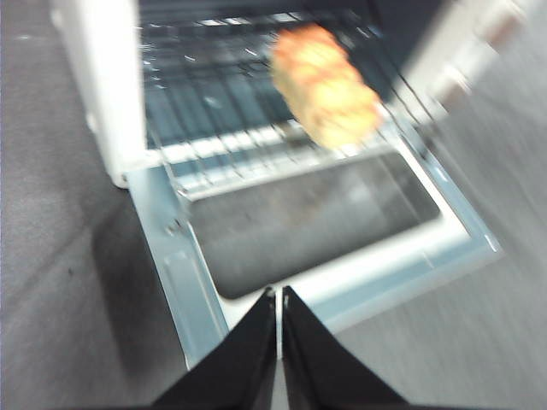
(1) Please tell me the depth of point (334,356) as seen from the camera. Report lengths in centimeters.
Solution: around 7.9 centimeters
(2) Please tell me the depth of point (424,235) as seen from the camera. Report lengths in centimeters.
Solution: around 34.6 centimeters
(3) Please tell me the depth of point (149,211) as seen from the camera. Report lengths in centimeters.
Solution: around 28.5 centimeters
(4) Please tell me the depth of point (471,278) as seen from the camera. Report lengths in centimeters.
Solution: around 38.1 centimeters
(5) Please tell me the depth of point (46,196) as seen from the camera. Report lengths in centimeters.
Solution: around 31.3 centimeters
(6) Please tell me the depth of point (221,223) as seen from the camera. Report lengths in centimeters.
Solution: around 34.1 centimeters
